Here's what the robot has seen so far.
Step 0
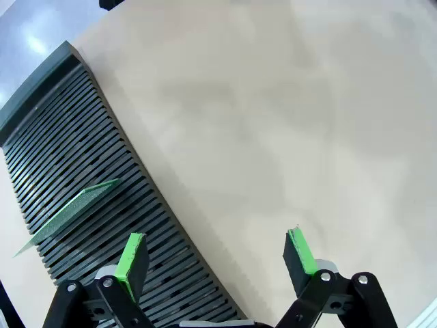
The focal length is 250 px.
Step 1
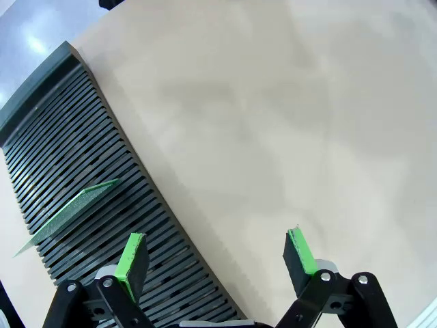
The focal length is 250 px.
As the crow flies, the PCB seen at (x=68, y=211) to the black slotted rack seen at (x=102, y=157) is 6.6 cm.
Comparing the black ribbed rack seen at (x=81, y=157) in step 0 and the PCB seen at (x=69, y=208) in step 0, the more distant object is the black ribbed rack.
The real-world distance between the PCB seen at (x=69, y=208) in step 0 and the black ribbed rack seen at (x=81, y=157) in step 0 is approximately 6.6 cm.
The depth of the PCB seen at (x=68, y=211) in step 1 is 20.8 cm.
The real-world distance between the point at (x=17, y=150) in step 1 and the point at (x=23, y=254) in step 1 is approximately 14.4 cm.
